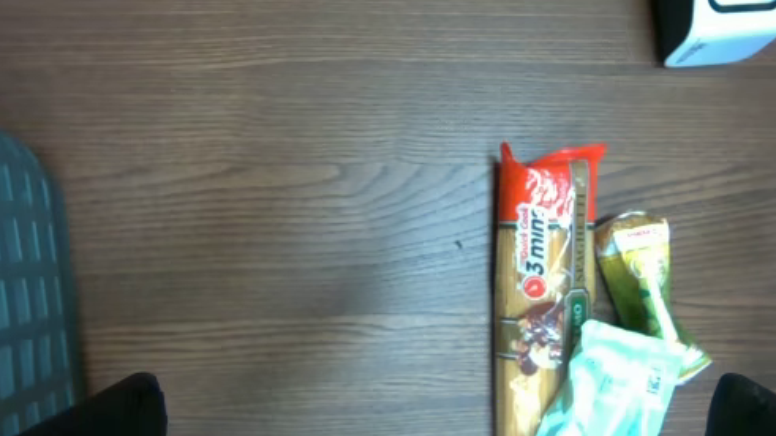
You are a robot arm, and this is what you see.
end effector tip to the blue-white packet distance	0.33 meters
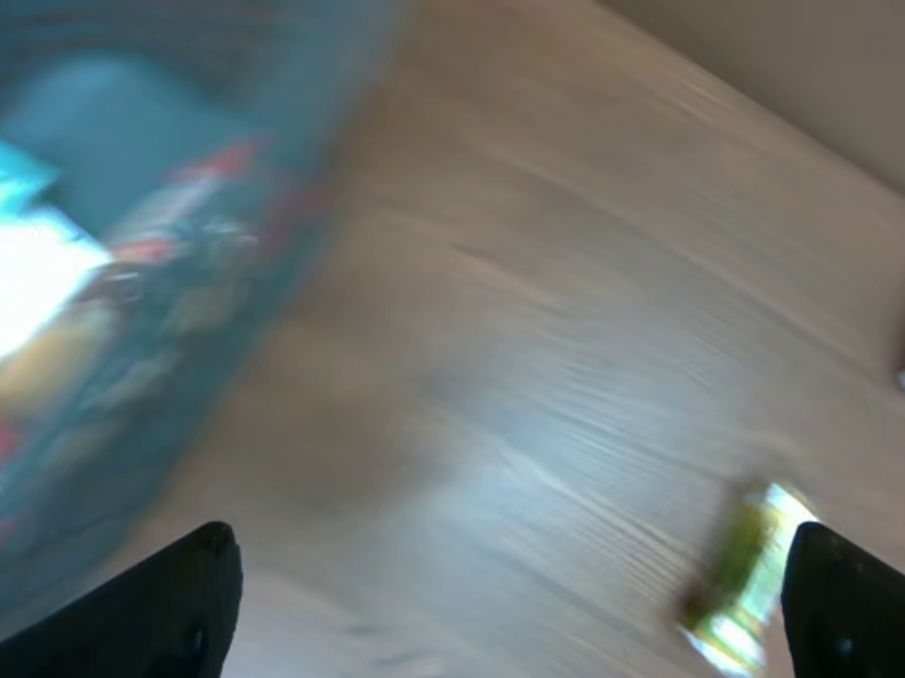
end effector tip to the green packet distance	0.40 meters
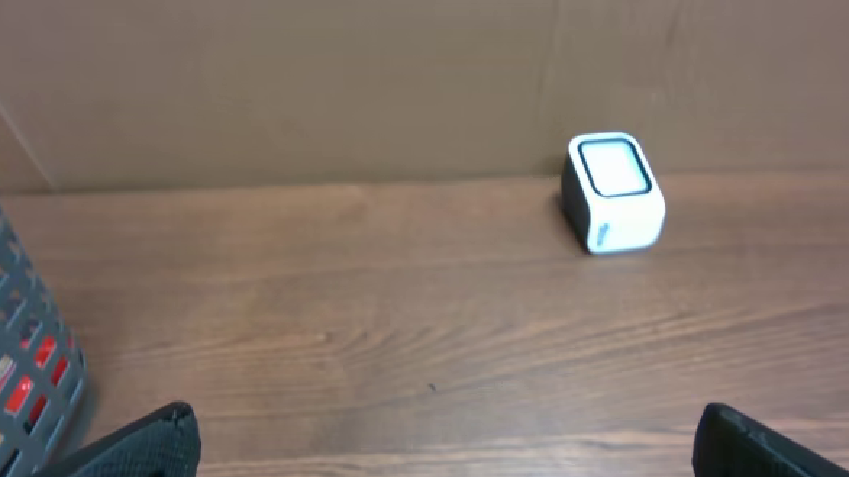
end effector tip to the basket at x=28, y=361 distance	0.36 meters
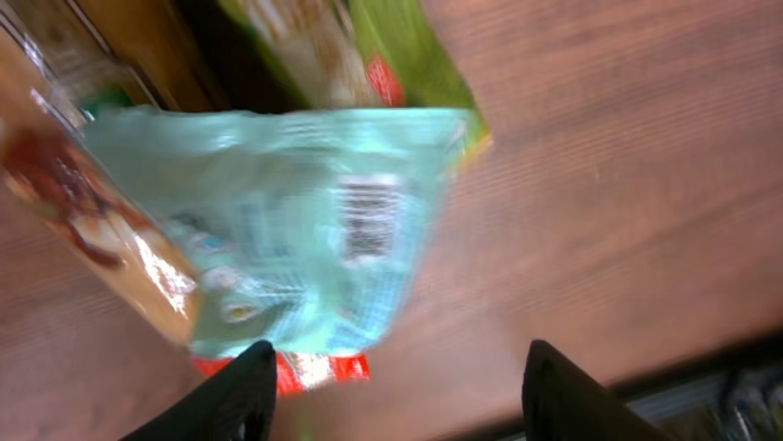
end effector tip to the red pasta packet at x=306, y=371 distance	0.13 meters
